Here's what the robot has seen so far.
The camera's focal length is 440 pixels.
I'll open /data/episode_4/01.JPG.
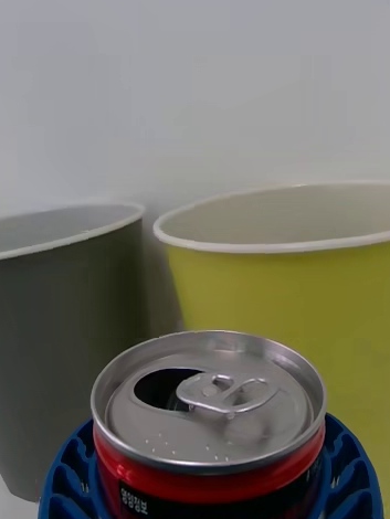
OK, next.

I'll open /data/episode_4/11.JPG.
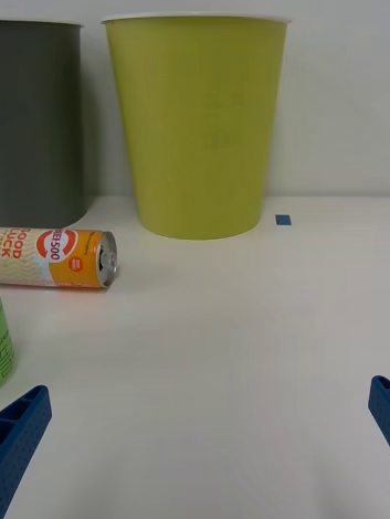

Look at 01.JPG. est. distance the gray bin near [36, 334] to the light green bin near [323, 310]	0.207 m.
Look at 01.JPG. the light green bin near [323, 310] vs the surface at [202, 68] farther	The surface at [202, 68].
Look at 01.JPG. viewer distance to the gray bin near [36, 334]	0.319 m.
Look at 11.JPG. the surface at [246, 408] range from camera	0.269 m.
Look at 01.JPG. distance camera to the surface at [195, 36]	0.374 m.
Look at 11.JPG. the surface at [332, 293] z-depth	0.393 m.
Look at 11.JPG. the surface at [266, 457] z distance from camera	0.235 m.
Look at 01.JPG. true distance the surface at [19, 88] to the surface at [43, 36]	0.056 m.
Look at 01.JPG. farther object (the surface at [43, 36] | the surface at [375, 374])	The surface at [43, 36].
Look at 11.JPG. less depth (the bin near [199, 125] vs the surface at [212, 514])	The surface at [212, 514].
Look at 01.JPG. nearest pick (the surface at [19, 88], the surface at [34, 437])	The surface at [34, 437].
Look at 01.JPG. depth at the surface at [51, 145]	0.450 m.
